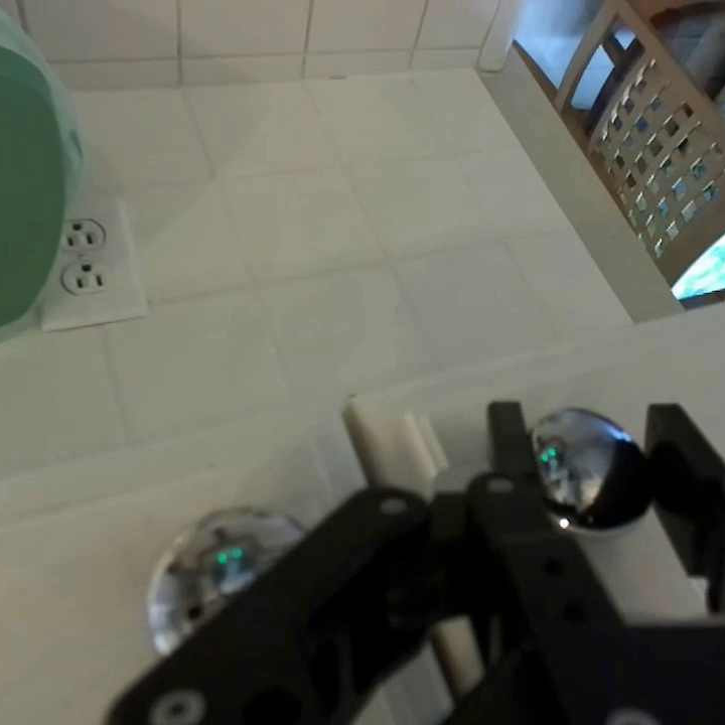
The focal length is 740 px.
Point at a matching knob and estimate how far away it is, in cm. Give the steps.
Location: (214, 573)
Opposite edges: (147, 618), (272, 510)
Size in pixels = √((272 - 147)² + (618 - 510)²) = 165 px
Physical size ≈ 2.9 cm
Distance from the camera = focal length · physical size / size in pixels = 740 · 2.9 / 165 = 13.0 cm
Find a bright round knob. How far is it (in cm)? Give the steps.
Location: (582, 471)
Opposite edges: (580, 408), (605, 530)
Size in pixels = √((605 - 580)² + (530 - 408)²) = 125 px
Physical size ≈ 2.9 cm
Distance from the camera = focal length · physical size / size in pixels = 740 · 2.9 / 125 = 17.2 cm
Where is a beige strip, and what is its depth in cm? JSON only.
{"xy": [376, 444], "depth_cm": 17.1}
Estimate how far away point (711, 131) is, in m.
1.359
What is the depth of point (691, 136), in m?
1.399
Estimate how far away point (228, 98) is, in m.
0.631
